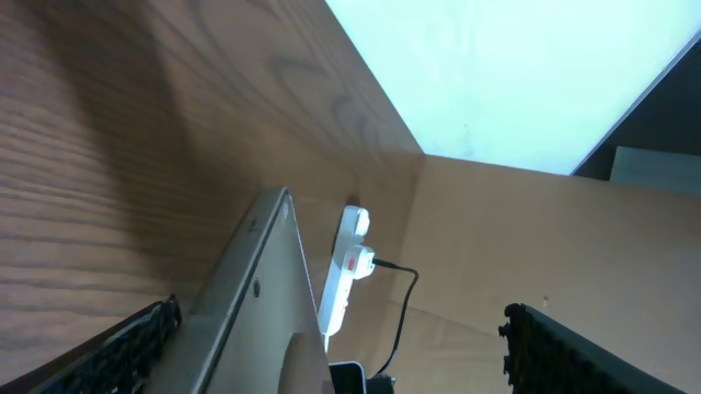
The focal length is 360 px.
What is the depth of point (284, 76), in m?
0.363
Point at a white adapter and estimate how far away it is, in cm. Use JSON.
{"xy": [352, 267], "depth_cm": 54.3}
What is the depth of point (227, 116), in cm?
30.4
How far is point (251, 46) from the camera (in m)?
0.313
